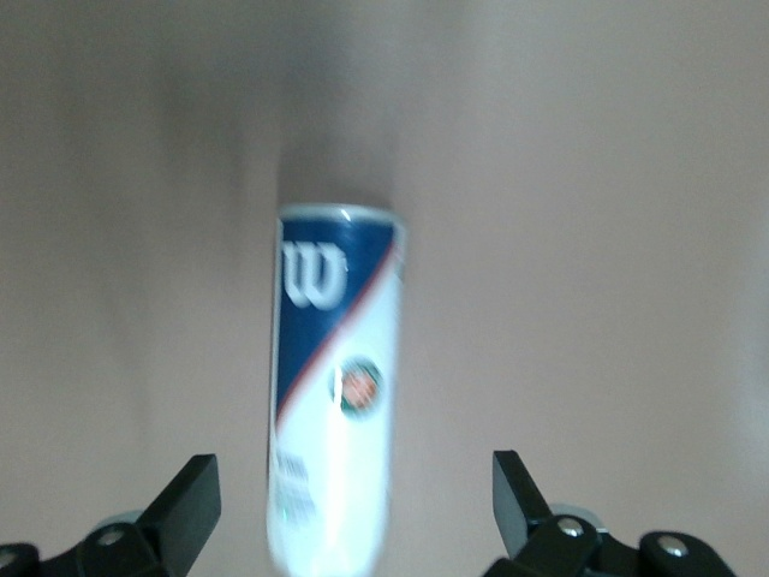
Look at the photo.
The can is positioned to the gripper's left.
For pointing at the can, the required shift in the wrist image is up.
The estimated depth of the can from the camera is 224 millimeters.
